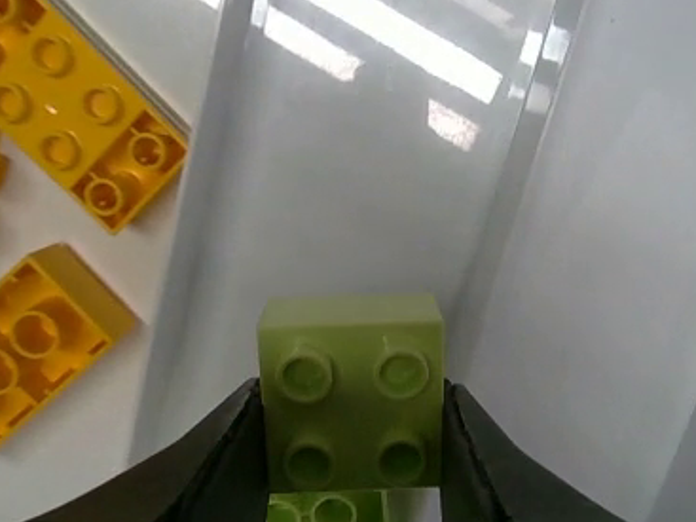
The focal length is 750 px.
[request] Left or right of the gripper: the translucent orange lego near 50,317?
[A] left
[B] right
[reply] [A] left
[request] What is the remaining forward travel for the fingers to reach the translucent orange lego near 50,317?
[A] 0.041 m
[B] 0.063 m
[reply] [A] 0.041 m
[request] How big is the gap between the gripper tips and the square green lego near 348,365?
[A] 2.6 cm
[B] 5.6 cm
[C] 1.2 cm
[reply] [A] 2.6 cm
